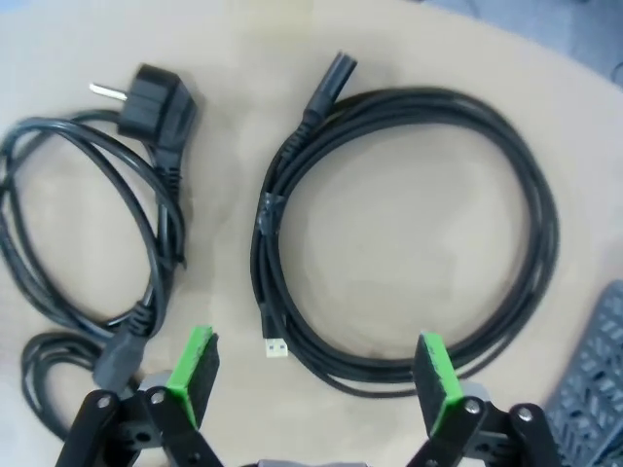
Input: What's the range from the camera to point (394, 197)?
Output: about 0.174 m
Input: Please verify whether the lens is less than 0.1 m from point (331, 167).
Output: no
Input: Tell me the distance between the camera and point (276, 200).
Output: about 0.166 m
Input: For this photo, is point (21, 239) or point (414, 49) closer to the camera?
Output: point (414, 49)
